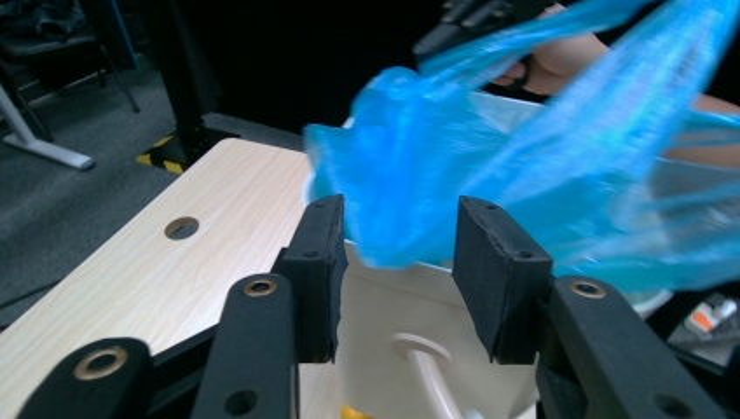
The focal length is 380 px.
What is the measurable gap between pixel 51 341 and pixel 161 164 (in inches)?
56.28

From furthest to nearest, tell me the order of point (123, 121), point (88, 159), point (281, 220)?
point (123, 121) → point (88, 159) → point (281, 220)

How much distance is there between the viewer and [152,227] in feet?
1.880

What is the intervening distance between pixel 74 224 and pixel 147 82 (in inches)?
49.47

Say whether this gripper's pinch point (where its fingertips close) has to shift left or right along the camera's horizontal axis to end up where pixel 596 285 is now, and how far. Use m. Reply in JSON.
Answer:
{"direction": "right", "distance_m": 0.033}

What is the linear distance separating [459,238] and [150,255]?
546 mm

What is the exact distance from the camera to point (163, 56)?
1.499 meters

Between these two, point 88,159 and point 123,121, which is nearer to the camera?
point 88,159

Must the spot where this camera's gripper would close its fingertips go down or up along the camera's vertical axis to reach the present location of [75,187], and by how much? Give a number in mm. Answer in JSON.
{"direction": "up", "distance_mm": 99}

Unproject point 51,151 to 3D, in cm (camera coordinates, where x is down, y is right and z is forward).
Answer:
(-26.3, -142.9, 168.7)

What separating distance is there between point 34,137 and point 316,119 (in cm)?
141.0

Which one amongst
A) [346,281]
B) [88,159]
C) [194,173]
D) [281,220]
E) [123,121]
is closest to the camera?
[346,281]

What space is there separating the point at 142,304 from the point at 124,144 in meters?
1.669

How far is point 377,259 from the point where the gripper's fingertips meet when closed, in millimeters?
44

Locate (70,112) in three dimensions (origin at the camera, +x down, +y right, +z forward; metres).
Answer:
(-0.521, -1.604, 2.015)

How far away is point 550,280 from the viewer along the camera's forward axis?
7.5cm

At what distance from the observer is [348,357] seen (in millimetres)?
246

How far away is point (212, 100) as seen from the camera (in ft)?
5.639

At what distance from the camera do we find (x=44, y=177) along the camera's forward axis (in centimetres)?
161.2

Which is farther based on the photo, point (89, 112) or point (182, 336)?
point (89, 112)

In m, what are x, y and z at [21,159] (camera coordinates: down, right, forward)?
(-0.225, -1.566, 1.693)

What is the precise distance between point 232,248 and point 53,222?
132.9 centimetres

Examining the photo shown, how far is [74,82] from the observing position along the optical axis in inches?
87.13

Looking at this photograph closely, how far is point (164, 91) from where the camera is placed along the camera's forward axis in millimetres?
2235

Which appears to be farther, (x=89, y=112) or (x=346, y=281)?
(x=89, y=112)

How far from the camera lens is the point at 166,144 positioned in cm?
179.9

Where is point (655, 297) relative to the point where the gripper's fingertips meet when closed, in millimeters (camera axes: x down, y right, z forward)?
(31, 114, 49)
